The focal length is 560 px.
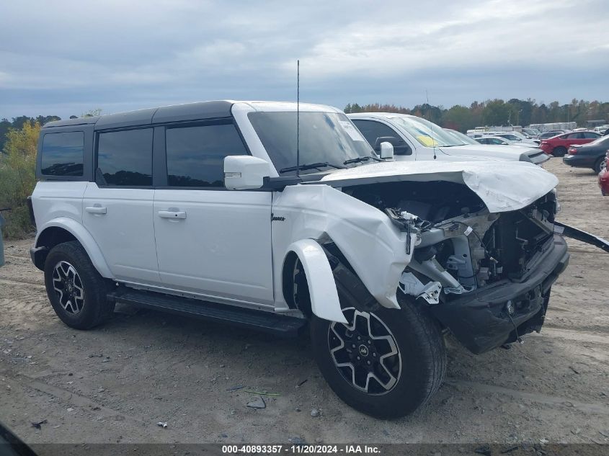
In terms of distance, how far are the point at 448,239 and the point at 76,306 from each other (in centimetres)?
397

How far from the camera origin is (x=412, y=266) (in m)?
3.54

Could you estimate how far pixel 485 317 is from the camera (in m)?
3.36

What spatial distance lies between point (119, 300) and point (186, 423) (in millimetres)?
1871

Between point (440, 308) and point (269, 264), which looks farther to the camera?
point (269, 264)

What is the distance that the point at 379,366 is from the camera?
370cm

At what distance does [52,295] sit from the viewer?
6.02 meters

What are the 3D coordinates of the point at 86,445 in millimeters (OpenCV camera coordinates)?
(-1439, 1439, 3717)

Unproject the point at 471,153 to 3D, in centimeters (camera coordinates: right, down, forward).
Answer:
(275, -123, 925)

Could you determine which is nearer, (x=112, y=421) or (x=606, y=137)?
(x=112, y=421)

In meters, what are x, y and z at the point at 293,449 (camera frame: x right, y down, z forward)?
(-0.07, 1.40, 3.55)

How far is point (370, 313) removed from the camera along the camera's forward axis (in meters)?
3.60

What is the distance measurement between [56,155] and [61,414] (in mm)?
2989

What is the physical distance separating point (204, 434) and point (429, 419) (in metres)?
1.52

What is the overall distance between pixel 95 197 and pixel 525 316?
13.3 ft

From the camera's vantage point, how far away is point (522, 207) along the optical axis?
136 inches

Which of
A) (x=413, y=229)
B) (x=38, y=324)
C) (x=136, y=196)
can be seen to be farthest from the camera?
(x=38, y=324)

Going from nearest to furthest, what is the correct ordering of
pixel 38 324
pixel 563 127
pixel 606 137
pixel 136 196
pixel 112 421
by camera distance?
pixel 112 421, pixel 136 196, pixel 38 324, pixel 606 137, pixel 563 127

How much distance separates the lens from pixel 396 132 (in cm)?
913

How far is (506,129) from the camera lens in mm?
45562

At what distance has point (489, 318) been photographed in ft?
11.0

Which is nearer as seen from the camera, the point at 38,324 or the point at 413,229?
the point at 413,229

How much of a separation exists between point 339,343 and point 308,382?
726 mm
